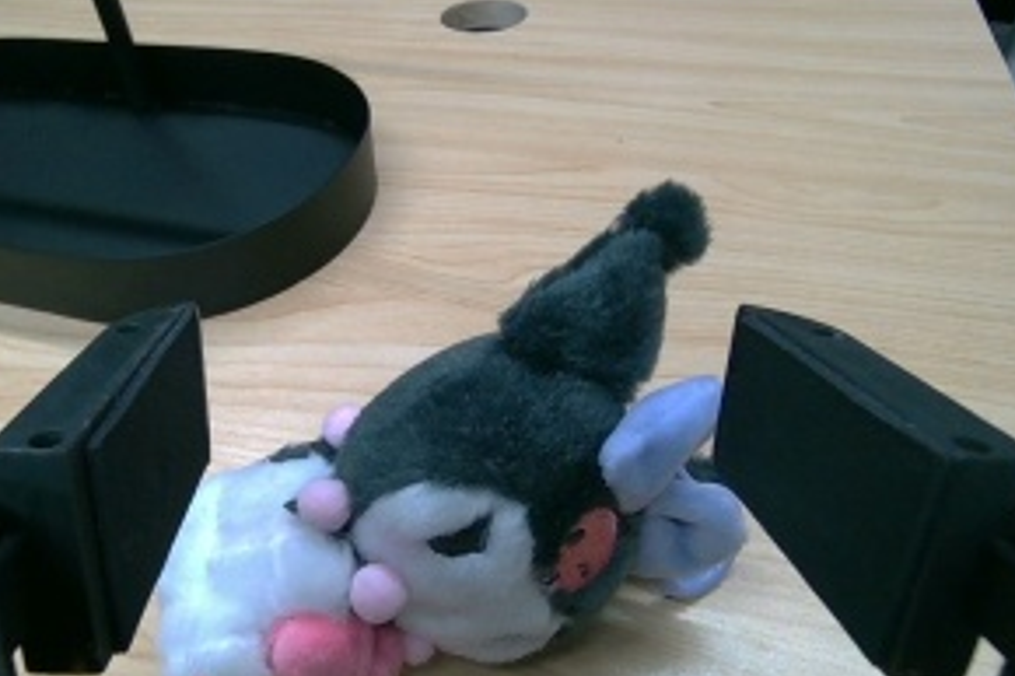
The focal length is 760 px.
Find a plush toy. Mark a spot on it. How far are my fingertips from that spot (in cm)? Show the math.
Where the fingertips would meet: at (457, 369), depth ≈ 11.2 cm
Plush toy: at (442, 530), depth ≈ 12.8 cm
Forward = object depth - fingertip depth = 12.8 - 11.2 = 1.6 cm
Right of the fingertips ≈ -0.1 cm
Down from the fingertips ≈ 2.8 cm
Distance = √(forward² + right² + down²) = √(1.6² + (-0.1)² + 2.8²) = 3.2 cm
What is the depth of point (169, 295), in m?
0.257
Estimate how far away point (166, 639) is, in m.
0.142
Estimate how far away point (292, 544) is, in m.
0.134
